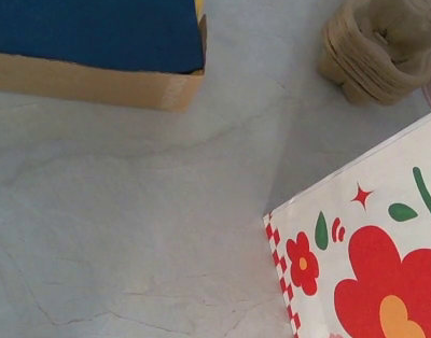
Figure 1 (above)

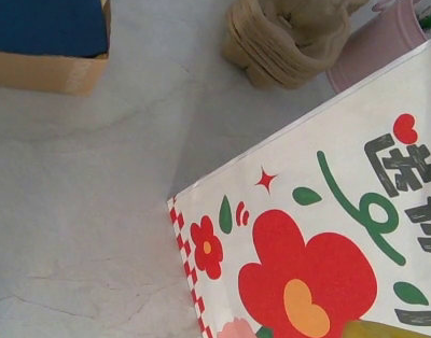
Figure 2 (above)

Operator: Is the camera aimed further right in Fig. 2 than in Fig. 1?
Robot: yes
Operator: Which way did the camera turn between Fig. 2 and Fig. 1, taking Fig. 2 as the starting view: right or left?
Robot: left
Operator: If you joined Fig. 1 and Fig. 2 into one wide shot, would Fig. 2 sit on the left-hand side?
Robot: no
